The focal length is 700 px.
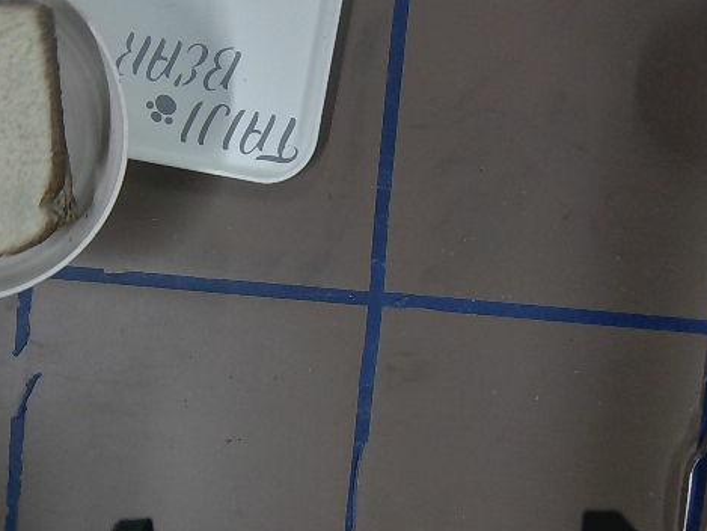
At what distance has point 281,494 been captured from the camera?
49.5 cm

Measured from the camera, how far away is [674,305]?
1.621 ft

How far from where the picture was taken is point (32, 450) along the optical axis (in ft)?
1.594

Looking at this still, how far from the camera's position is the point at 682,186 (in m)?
0.490

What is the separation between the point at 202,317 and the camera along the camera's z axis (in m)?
0.486

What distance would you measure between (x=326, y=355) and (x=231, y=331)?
6.9cm

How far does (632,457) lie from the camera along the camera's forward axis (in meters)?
0.499

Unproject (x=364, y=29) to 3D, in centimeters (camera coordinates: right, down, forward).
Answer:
(0.7, -16.0, 47.8)

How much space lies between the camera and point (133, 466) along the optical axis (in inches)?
19.26

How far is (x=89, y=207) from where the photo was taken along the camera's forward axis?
41.8 cm

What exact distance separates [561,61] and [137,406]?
1.234 feet

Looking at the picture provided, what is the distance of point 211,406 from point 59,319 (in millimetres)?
124

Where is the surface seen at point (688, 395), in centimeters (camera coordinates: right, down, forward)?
(23.1, 9.0, 49.8)

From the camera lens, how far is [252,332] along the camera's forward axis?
1.601ft

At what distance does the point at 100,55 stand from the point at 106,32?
0.265ft

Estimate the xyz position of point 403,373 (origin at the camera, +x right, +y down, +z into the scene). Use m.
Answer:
(0.035, 0.076, 0.492)

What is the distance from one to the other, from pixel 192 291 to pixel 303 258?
3.21 inches

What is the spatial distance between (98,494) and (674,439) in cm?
40.7
